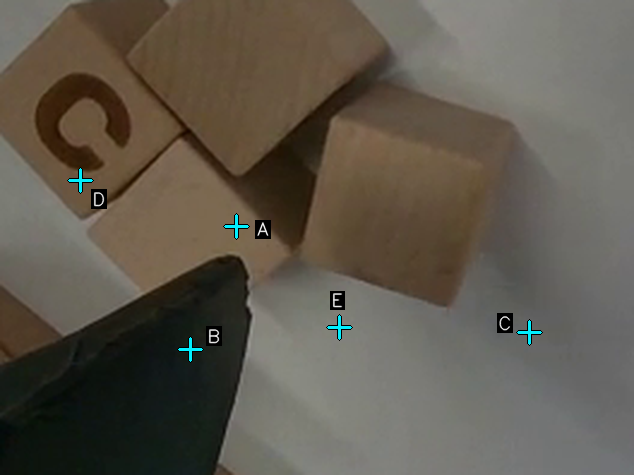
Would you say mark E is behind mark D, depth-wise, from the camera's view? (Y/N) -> Y
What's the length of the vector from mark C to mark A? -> 6.8 cm
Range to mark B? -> 13.1 cm
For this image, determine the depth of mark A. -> 18.0 cm
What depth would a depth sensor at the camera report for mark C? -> 20.2 cm
